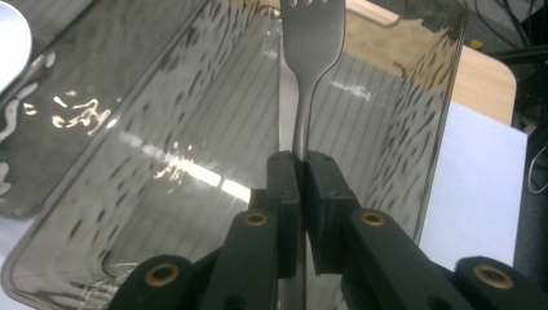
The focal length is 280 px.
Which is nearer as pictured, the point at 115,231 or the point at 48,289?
the point at 48,289

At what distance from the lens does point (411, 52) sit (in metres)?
0.240

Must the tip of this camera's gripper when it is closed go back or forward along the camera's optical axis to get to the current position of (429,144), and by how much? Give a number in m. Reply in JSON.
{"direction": "forward", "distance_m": 0.048}

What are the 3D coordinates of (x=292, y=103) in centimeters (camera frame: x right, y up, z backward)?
(1.6, 4.2, -22.9)

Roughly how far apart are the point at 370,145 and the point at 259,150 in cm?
9.1

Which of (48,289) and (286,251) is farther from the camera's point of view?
(48,289)

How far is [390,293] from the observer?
4.8cm

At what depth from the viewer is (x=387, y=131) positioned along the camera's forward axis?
0.236 metres

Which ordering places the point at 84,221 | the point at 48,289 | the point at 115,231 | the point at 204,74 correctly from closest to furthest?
the point at 48,289 < the point at 84,221 < the point at 115,231 < the point at 204,74

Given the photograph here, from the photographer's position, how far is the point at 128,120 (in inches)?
5.57

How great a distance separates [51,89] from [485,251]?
306 mm

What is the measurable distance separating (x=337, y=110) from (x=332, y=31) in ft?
0.432

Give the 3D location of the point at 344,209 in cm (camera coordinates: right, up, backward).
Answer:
(1.9, -1.4, -7.5)

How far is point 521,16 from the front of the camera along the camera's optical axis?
52.26 inches

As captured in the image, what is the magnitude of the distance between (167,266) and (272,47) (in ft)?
0.738

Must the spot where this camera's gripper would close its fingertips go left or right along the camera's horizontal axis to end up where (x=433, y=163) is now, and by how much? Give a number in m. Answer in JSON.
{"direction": "right", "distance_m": 0.076}

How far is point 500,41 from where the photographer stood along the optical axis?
4.147ft

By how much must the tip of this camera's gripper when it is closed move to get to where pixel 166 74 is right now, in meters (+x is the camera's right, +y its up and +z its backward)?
(-0.069, 0.054, -0.044)

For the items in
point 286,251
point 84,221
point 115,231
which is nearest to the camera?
point 286,251

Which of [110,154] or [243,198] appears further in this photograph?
[243,198]

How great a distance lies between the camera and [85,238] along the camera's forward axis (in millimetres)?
147

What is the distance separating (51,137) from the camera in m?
0.162

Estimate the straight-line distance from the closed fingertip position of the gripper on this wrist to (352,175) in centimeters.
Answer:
11.9

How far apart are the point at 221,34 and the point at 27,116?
13.0 centimetres

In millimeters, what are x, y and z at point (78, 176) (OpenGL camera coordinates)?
(-85, -9, -121)

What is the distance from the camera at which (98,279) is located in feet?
0.520

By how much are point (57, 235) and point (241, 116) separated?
0.138m
